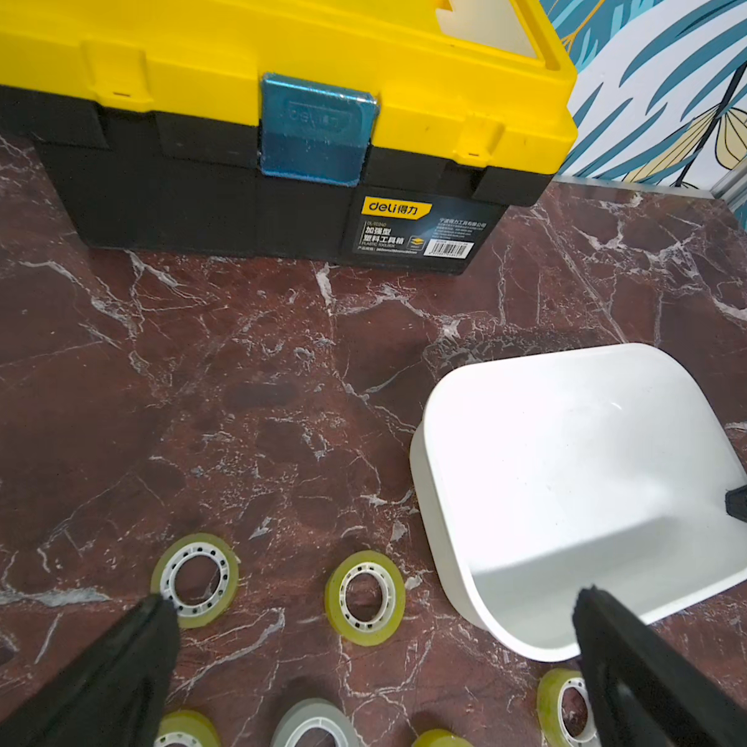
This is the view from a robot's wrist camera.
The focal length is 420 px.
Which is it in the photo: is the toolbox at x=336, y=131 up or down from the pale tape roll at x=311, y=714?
Up.
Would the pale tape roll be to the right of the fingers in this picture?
No.
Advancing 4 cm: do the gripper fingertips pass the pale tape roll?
No.
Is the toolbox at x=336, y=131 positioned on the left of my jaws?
Yes.
